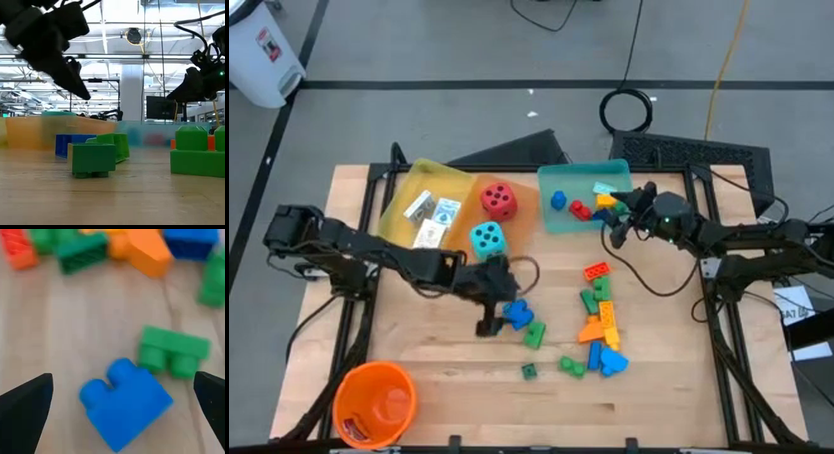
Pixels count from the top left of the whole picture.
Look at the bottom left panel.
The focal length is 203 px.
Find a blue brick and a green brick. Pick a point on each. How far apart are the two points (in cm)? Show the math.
Blue brick: at (125, 401), depth ≈ 16.5 cm
Green brick: at (173, 349), depth ≈ 18.2 cm
Difference across the image ≈ 6.2 cm
Depth difference = 18.2 − 16.5 = 1.7 cm
Straight-line distance = √(difference across the image² + depth difference²) = √(6.2² + 1.7²) = 6.4 cm
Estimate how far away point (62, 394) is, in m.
0.200
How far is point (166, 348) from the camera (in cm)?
18.3
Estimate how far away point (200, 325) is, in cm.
22.9
